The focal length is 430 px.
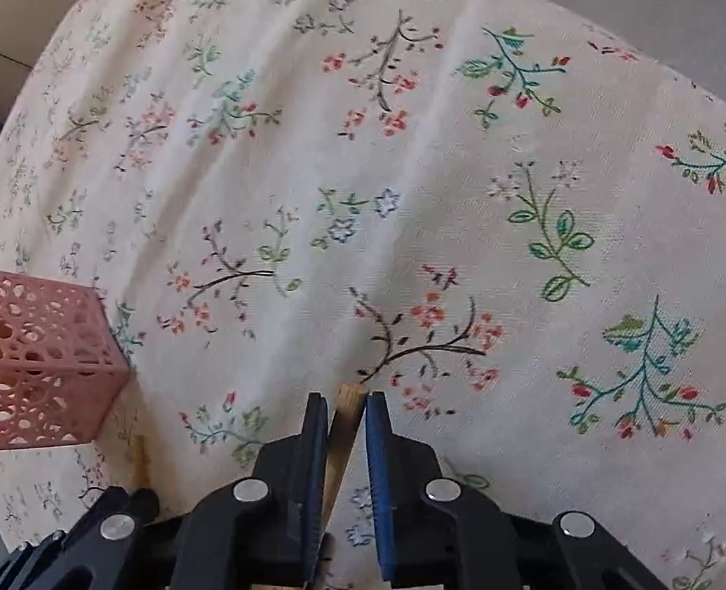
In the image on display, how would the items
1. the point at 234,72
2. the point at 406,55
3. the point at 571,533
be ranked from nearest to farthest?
1. the point at 571,533
2. the point at 406,55
3. the point at 234,72

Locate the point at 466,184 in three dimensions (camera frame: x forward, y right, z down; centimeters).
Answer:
(13.7, 3.4, -3.6)

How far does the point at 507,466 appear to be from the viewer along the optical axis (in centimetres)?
12.3

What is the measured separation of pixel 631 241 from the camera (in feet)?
0.373

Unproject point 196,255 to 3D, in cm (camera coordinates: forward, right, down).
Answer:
(18.3, -7.5, -1.8)

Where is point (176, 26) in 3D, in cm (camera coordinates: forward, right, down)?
(22.0, -11.8, -17.4)

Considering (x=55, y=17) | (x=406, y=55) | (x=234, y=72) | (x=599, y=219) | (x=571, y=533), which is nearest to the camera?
(x=571, y=533)

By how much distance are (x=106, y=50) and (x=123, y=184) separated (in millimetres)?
126

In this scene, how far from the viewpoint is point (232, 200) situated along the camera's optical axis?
177mm

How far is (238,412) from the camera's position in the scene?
166mm

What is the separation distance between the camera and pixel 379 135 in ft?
0.497

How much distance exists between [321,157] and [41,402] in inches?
6.80

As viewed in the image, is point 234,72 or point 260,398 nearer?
point 260,398

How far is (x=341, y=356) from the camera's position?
0.493ft

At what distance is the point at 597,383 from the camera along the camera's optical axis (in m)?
0.115

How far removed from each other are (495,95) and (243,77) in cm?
11.8

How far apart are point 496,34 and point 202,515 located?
0.173 m

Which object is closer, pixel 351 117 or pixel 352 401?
pixel 352 401

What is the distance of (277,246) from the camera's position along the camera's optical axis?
0.166 m

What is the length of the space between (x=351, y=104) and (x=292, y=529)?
14.7 centimetres

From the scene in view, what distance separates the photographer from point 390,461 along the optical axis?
8.9cm

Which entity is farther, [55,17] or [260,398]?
[55,17]

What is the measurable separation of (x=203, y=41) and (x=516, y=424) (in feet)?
0.798
